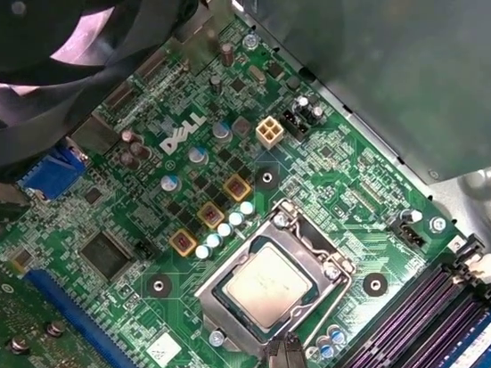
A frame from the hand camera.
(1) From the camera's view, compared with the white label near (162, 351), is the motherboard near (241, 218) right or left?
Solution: right
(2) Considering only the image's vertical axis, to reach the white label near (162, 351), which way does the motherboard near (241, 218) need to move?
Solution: down
